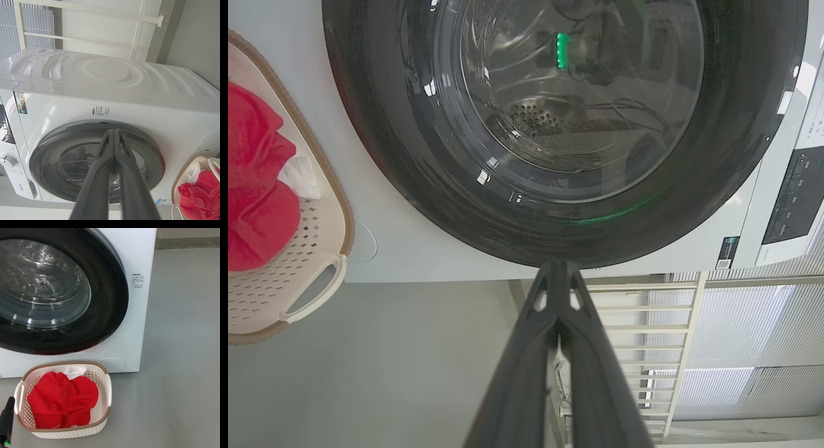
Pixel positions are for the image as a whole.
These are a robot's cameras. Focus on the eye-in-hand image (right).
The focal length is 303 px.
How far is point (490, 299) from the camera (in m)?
1.381
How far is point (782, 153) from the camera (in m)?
0.380
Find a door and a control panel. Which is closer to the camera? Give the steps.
Door: at (729, 156), depth ≈ 34.2 cm
Control panel: at (798, 195), depth ≈ 42.5 cm
Depths: 34.2 < 42.5
Answer: door
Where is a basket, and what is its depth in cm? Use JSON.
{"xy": [326, 206], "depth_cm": 41.6}
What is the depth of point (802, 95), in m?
0.337
